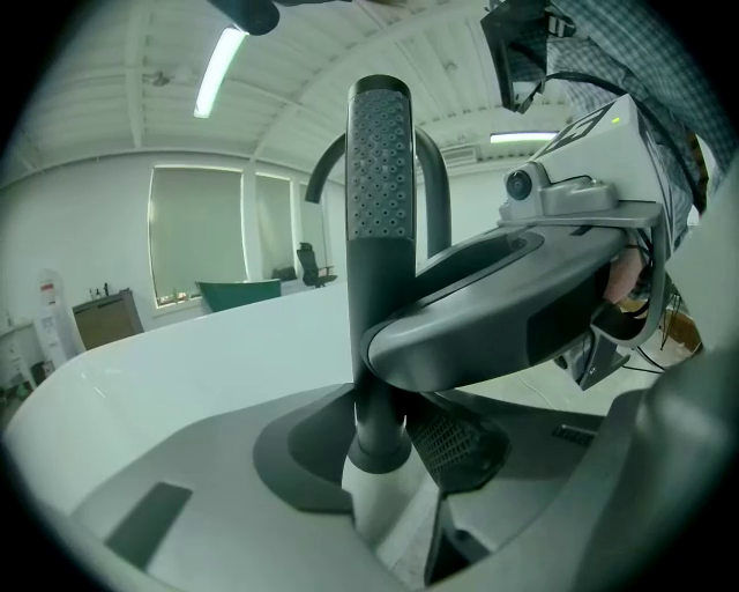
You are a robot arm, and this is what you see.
Judging by eye, pixel <295, 157> is 2.87 metres from the camera.
For pixel <241, 236> versus pixel <335, 323>, closer to the camera is pixel <335, 323>.
The distance between the lens and pixel <284, 220> is 3.32 metres.
Taking depth into account, pixel <241, 236> and pixel <495, 214> are 5.21 metres apart.
The 3D distance between pixel <295, 157> and pixel <335, 323> comes to 3.89 metres.
